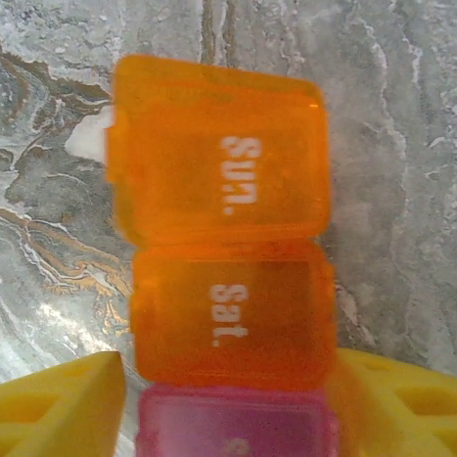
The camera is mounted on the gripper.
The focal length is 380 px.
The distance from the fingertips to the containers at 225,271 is 3.4 cm.
